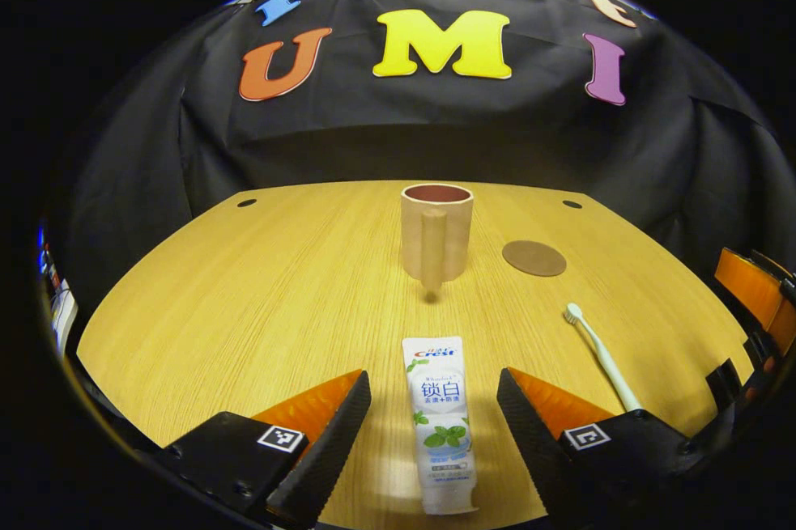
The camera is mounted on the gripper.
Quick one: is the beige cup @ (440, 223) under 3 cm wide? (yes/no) No.
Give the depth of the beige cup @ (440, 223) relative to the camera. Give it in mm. 203 mm.
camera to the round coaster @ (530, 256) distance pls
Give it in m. 0.320 m.
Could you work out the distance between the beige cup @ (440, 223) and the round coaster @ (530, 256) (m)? 0.168 m.
